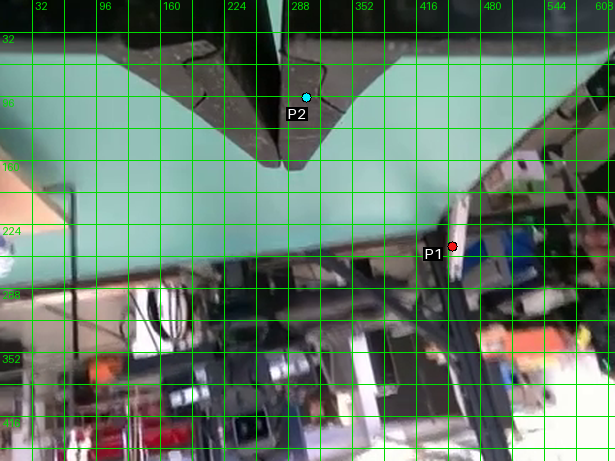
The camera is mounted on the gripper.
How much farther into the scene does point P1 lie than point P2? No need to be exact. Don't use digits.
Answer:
Twenty-eight inches.
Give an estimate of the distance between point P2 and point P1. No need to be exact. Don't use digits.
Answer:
Thirty inches.
